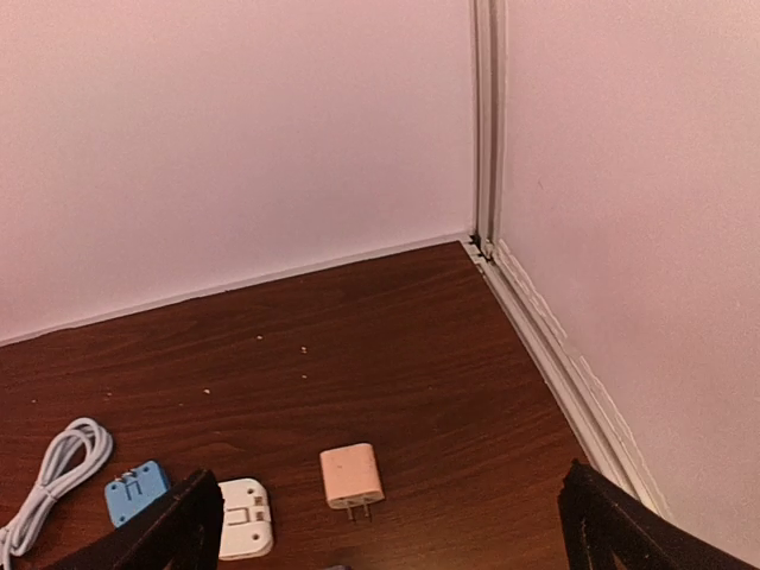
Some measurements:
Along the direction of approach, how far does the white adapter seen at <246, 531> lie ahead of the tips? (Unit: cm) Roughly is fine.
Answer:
9 centimetres.
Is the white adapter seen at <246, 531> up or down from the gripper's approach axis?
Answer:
Down.
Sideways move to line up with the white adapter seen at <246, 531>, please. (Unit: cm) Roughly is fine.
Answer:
Left by 11 centimetres.
